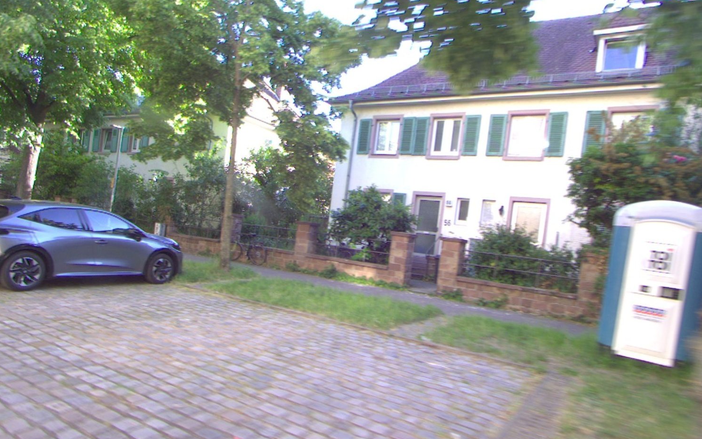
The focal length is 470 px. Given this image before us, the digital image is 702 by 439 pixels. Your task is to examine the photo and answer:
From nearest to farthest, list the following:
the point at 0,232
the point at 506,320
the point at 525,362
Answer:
1. the point at 525,362
2. the point at 0,232
3. the point at 506,320

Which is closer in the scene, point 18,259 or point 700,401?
point 700,401

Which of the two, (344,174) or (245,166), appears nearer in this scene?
(344,174)

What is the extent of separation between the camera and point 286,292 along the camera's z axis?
968 cm

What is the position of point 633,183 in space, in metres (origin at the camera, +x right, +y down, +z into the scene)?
(5.78, -0.70, 9.57)

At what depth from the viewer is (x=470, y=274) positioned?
12.7 meters

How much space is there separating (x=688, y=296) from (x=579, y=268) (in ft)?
17.9

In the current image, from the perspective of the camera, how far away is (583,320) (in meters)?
10.2

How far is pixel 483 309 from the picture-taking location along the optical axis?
10.9 m

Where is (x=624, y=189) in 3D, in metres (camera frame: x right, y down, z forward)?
(5.61, -0.58, 9.56)

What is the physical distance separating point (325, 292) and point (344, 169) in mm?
9288

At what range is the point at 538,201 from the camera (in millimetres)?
14917

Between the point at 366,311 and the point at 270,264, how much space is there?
7.52 metres

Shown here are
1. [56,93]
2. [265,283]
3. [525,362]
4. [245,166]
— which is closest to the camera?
[525,362]

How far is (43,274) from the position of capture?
7680 millimetres

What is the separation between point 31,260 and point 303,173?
247 inches

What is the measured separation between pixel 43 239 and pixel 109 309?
1.94m

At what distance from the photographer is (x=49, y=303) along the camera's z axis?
22.5 feet

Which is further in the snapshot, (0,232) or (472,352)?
(0,232)

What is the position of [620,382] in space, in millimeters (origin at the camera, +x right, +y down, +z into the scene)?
(3366, 1955, 5643)

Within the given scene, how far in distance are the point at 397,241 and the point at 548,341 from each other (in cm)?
605

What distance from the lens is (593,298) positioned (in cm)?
1027

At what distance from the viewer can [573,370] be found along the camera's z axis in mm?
5942
